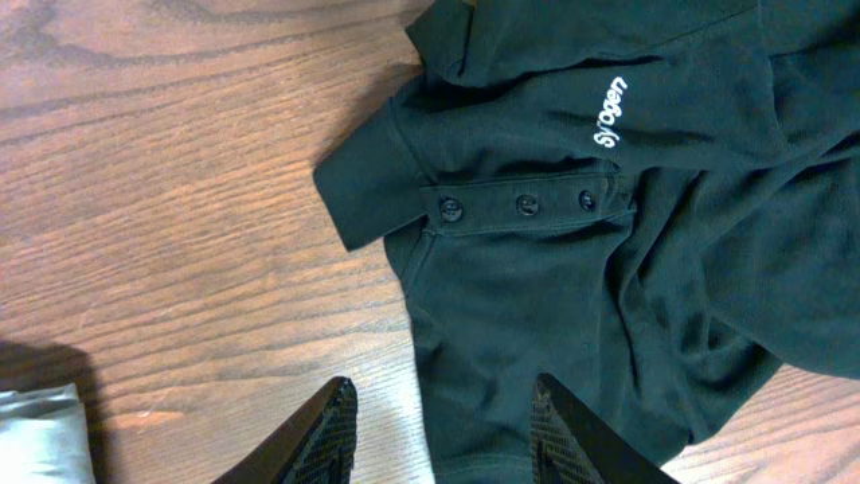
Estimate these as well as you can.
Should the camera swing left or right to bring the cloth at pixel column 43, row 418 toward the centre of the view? left
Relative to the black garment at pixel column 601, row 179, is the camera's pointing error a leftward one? yes
